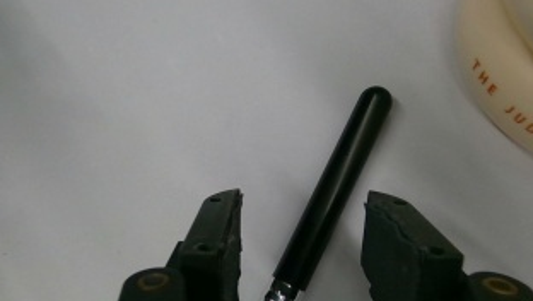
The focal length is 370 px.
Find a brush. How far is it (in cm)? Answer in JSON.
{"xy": [328, 192], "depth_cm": 12.7}
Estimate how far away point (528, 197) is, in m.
0.121
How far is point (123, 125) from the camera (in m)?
0.159
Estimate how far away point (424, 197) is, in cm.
12.7
